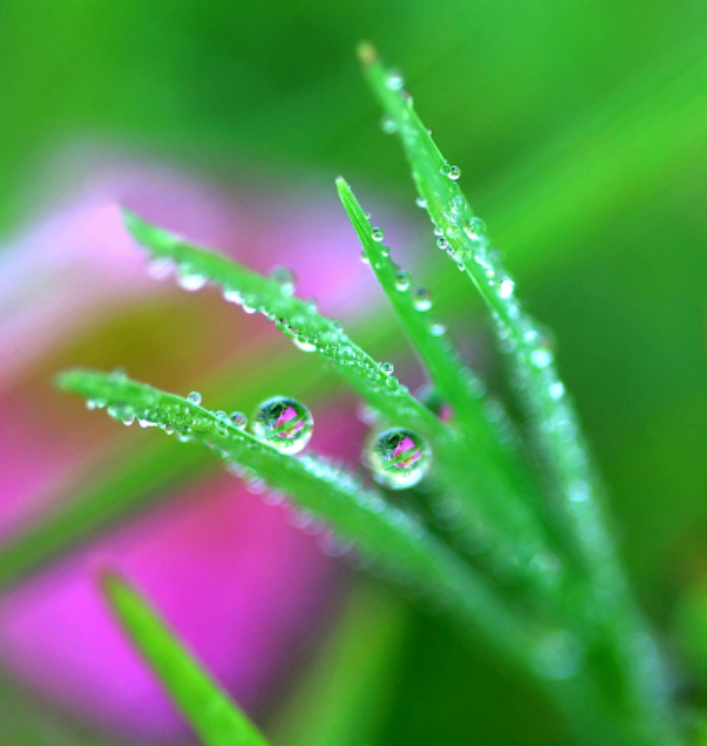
the dewy grass blade seen at (528, 378) distance from viewpoint: 4.6 cm
the dewy grass blade seen at (528, 378) len: 2.4 cm
the dewy grass blade seen at (528, 378)–the crossing grass blade seen at (327, 506) distance: 0.8 cm
